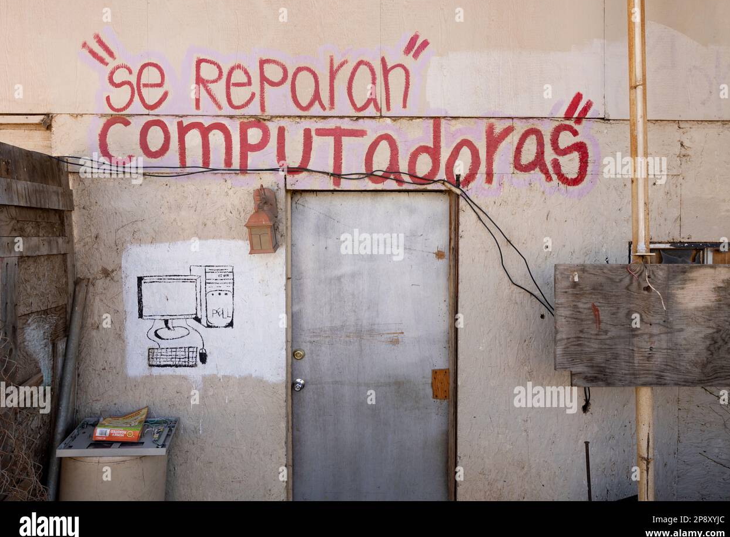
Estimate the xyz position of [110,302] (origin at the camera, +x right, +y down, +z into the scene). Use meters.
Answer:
(-1.71, 0.23, 3.38)

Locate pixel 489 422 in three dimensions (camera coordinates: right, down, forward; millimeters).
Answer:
(863, 1060, 3421)

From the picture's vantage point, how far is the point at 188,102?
3.34 m

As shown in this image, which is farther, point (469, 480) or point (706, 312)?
point (469, 480)

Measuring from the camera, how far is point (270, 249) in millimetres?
3160

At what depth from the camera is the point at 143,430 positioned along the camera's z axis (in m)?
3.17

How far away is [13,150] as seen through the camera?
9.11ft

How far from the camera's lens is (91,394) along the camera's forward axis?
336 centimetres

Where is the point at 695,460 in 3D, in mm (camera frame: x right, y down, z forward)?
(2315, 1345, 3451)

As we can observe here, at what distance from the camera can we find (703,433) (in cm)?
345

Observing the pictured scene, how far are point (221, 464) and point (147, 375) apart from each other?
2.57 feet

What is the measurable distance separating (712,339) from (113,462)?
140 inches

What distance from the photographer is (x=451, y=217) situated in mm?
3471

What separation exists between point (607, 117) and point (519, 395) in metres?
2.00

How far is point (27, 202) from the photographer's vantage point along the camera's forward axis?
283cm

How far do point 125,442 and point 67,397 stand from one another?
0.54 metres

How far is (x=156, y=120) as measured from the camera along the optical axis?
11.0 ft

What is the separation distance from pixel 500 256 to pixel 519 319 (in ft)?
1.50

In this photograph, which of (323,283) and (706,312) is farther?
(323,283)

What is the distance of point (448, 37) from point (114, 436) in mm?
3307
